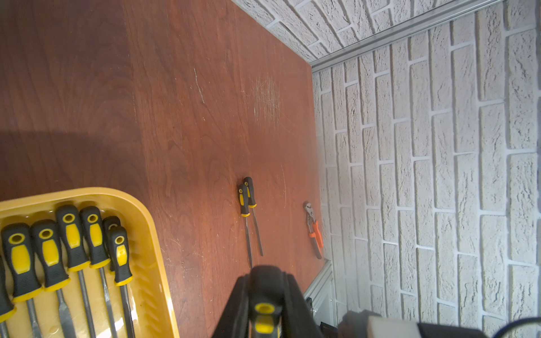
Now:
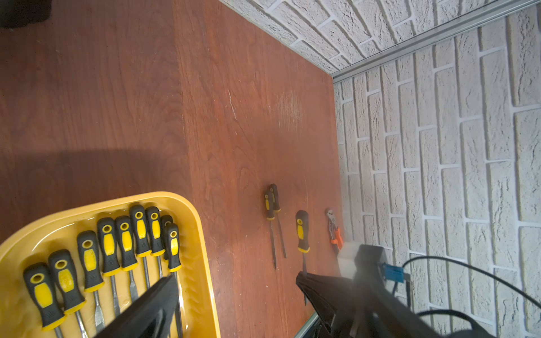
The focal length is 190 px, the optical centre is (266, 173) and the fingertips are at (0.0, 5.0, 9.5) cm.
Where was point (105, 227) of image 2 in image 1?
[14, 237]
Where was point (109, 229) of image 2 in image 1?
[20, 239]
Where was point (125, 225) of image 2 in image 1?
[48, 232]
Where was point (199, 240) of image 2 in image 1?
[153, 247]
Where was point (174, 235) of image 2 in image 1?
[121, 241]
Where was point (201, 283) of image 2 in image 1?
[158, 297]
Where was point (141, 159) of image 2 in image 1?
[73, 146]
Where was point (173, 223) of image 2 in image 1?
[121, 226]
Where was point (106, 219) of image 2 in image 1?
[16, 226]
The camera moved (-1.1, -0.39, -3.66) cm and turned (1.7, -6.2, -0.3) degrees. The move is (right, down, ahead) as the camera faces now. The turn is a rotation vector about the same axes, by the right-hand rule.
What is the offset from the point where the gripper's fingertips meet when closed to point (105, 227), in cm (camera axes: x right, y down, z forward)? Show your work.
In image 1: (14, 237)
Lens distortion: small
With the camera's turn undone = (14, 237) rotated by (-1.7, 6.2, 0.3) degrees = (62, 234)
Disparity in x = 62 - 105 = -43 px
Pixels from centre = 62 - 266 = -204 px
Depth = (focal length · move right - pixels from centre · move ahead) / disparity = (190 · (-1.1) - (-204) · (-3.66)) / (-43) = (-209 - 746.64) / (-43) = -955.64 / (-43) = 22.2 cm
Right of the camera ≈ -18.9 cm
Down from the camera ≈ 6.0 cm
Offset = (right, down, depth) - fingertips = (-18.9, 6.0, 22.2) - (0.0, 5.0, 9.5) = (-18.9, 1.0, 12.7) cm
If I closed now, would that point be between the fingertips? no
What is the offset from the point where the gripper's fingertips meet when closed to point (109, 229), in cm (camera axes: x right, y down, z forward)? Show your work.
In image 1: (20, 239)
Lens distortion: small
With the camera's turn undone = (20, 239) rotated by (-1.7, 6.2, 0.3) degrees = (66, 236)
Disparity in x = 66 - 109 = -43 px
Pixels from centre = 66 - 266 = -200 px
Depth = (focal length · move right - pixels from centre · move ahead) / disparity = (190 · (-1.1) - (-200) · (-3.66)) / (-43) = (-209 - 732) / (-43) = -941 / (-43) = 21.9 cm
Right of the camera ≈ -18.3 cm
Down from the camera ≈ 6.1 cm
Offset = (right, down, depth) - fingertips = (-18.3, 6.1, 21.9) - (0.0, 5.0, 9.5) = (-18.3, 1.1, 12.4) cm
If I closed now, would that point be between the fingertips? no
